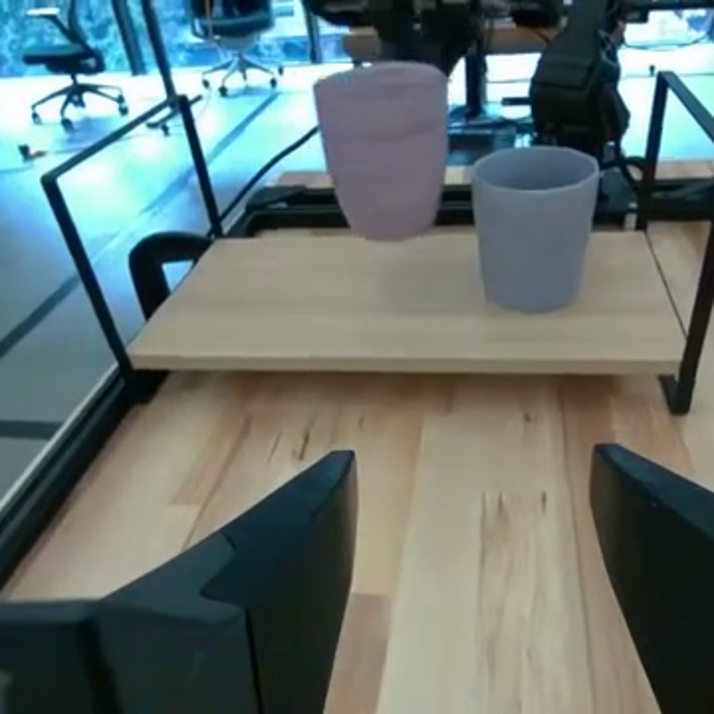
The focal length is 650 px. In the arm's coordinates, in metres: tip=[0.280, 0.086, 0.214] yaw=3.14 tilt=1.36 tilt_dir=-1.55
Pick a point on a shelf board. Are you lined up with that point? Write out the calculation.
Shelf board: at (405, 322)
Going straight down, the gripper lands: below the image
Error right in the image ~ -0.030 m
Error up in the image ~ 0.340 m
Image right, in the arm's axes = (cos(yaw), sin(yaw)) = (cos(3.14), sin(3.14)) = (-1.000, 0.002)
Image up, in the arm's axes = (-sin(yaw), cos(yaw)) = (-0.002, -1.000)
Move = error right * image right + error up * image up = -0.030 * (-1.000, 0.002) + 0.340 * (-0.002, -1.000) = (0.029, -0.340) m
Goal = tip + move = (0.280, 0.086) + (0.029, -0.340) = (0.309, -0.254) m
Distance to move = sqrt(0.029**2 + (-0.340)**2) = 0.341 m
Lined up (within 0.02 m)? 0.341 >= 0.02, so no
